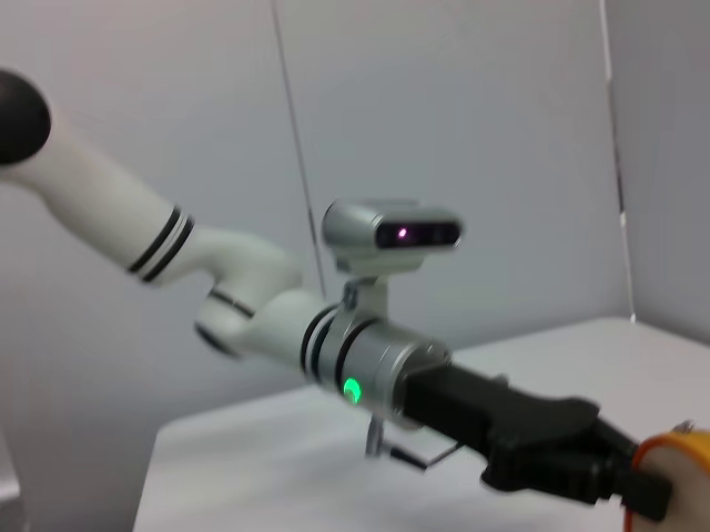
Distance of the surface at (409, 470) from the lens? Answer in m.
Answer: Estimated at 0.582 m.
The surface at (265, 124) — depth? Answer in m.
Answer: 0.855 m.
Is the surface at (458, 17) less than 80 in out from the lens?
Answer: yes
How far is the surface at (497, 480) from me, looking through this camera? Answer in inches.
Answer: About 14.4 in.
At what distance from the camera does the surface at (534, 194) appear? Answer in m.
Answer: Roughly 0.898 m.
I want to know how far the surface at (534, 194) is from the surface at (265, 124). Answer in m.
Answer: ~0.364 m
